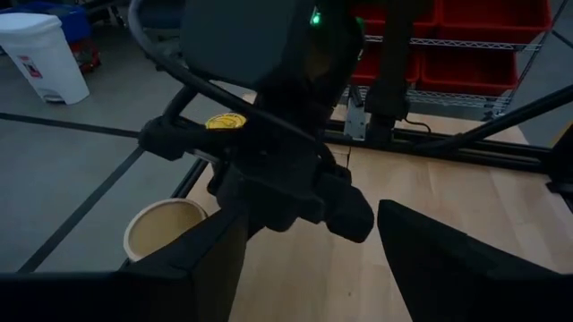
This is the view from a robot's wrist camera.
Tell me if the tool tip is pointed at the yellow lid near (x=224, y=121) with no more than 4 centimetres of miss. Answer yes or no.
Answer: No.
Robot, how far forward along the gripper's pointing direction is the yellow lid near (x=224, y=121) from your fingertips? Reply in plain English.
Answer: The approach depth from the fingertips to the yellow lid near (x=224, y=121) is about 22.3 centimetres.
